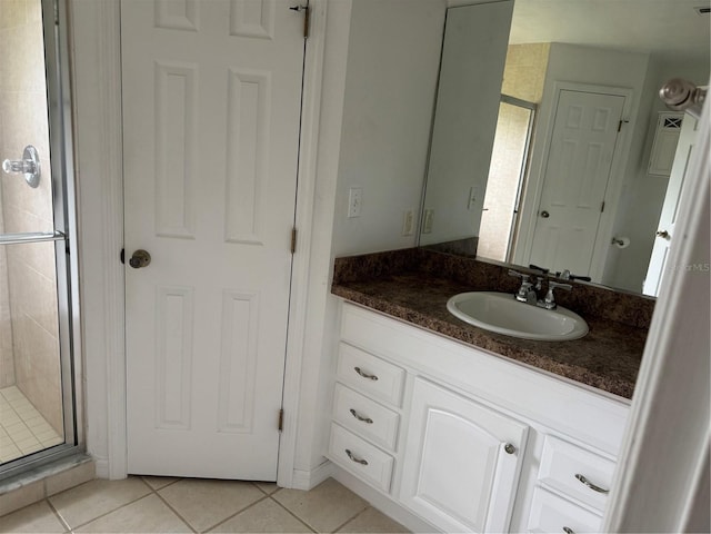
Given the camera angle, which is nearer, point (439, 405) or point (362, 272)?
point (439, 405)

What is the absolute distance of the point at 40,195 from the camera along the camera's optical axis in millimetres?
1861

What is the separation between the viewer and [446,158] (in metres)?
2.15

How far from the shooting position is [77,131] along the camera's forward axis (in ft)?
5.47

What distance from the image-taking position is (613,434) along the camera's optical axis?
51.1 inches

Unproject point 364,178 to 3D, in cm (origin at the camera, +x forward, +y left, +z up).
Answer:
(189, -4, 33)

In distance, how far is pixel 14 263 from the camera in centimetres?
195

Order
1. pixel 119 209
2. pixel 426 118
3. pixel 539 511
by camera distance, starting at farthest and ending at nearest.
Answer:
pixel 426 118
pixel 119 209
pixel 539 511

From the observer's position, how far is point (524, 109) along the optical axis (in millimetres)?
1942

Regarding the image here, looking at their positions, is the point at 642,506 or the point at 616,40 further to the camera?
the point at 616,40

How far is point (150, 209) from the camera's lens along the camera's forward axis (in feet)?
5.76

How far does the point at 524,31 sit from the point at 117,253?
5.54 feet

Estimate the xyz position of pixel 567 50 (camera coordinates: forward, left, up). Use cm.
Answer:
(181, -75, 77)

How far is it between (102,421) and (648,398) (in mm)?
2035

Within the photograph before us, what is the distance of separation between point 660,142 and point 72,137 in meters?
1.92

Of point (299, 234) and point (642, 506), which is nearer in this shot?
point (642, 506)

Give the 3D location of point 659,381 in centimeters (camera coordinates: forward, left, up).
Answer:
(35, -21, -8)

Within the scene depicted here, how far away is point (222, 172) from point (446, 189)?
0.96 m

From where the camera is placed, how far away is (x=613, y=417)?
4.25 ft

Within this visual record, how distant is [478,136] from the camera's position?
2.11 m

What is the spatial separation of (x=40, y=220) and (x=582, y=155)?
1979 mm

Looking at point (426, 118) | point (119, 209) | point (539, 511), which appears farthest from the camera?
point (426, 118)

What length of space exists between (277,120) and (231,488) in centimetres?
144
